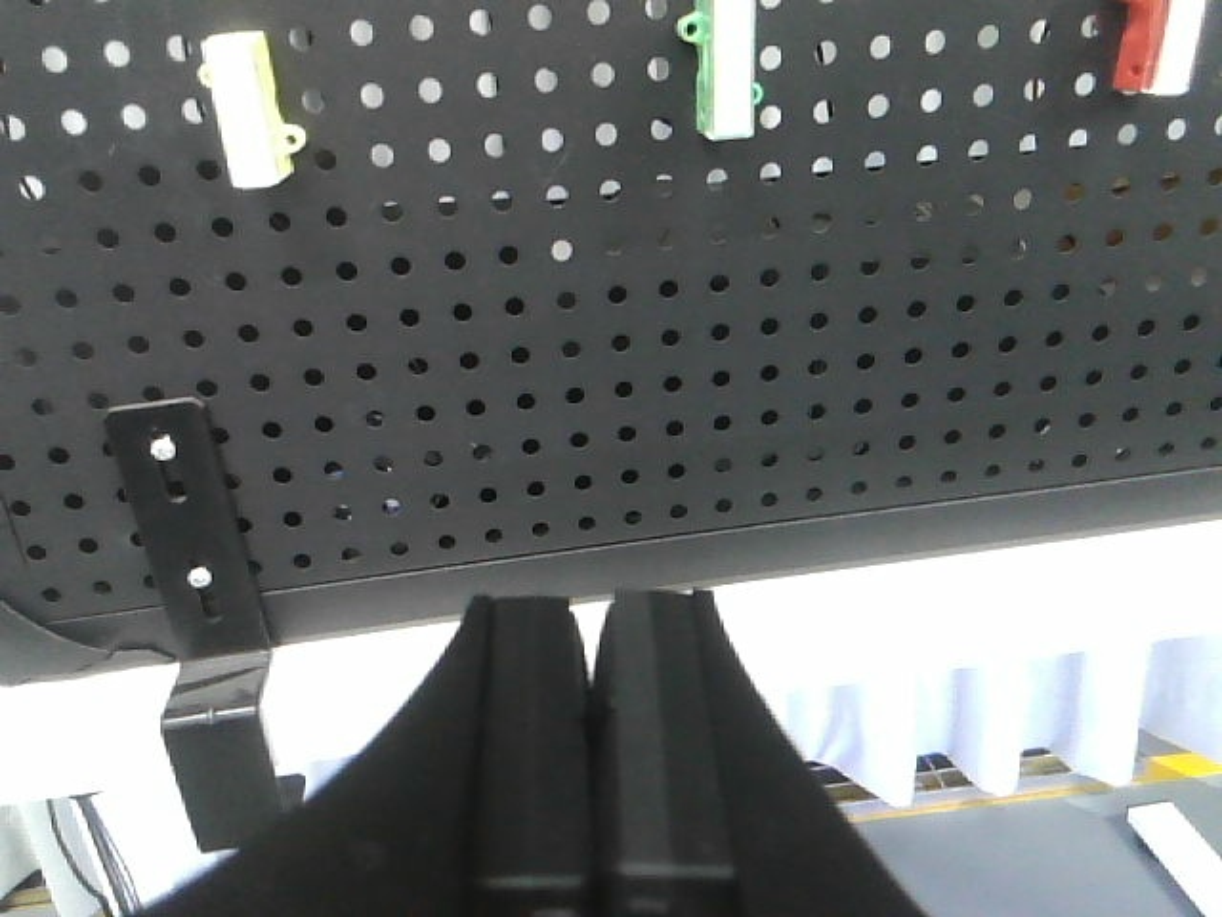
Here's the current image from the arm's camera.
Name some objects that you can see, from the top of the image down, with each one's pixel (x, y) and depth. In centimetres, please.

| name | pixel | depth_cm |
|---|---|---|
| green and white clip | [722, 33] | 24.4 |
| red and white clip | [1159, 42] | 26.0 |
| yellow plastic clip | [237, 67] | 23.6 |
| black perforated metal panel | [505, 297] | 28.2 |
| black metal bracket | [168, 461] | 28.5 |

